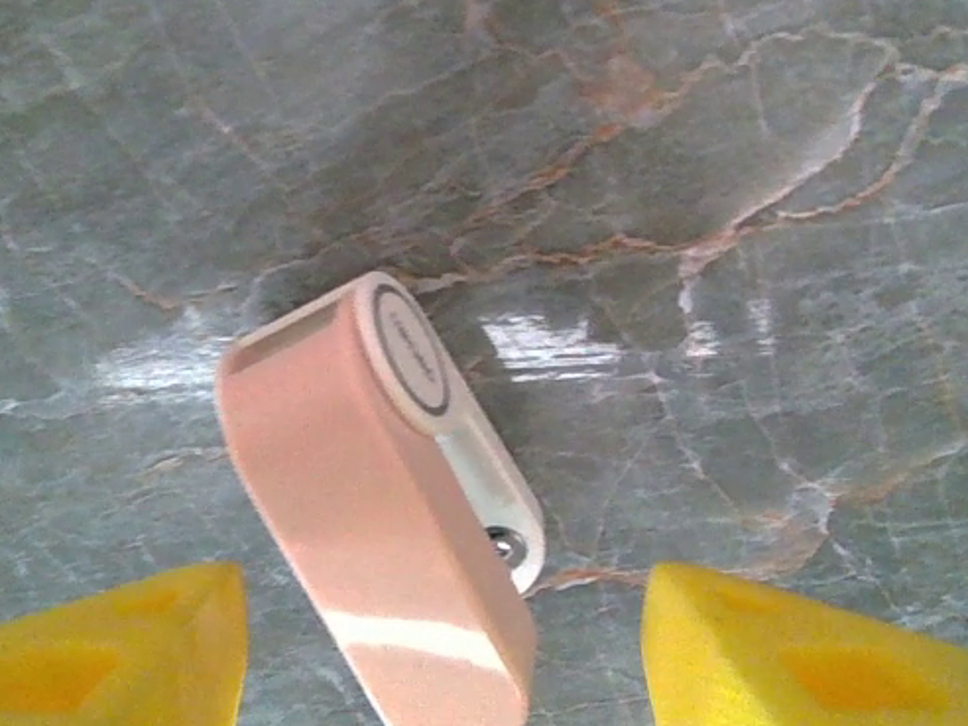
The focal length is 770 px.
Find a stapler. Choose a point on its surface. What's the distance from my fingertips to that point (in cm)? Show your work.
Where the fingertips would meet: at (445, 599), depth ≈ 9.3 cm
Stapler: at (386, 534), depth ≈ 10.0 cm
Forward = object depth - fingertip depth = 10.0 - 9.3 = 0.7 cm
Right of the fingertips ≈ -0.8 cm
Down from the fingertips ≈ -0.6 cm
Straight-line distance = √(forward² + right² + down²) = √(0.7² + (-0.8)² + (-0.6)²) = 1.2 cm
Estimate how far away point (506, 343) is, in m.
0.127
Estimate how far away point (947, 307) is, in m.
0.117
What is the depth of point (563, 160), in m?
0.114
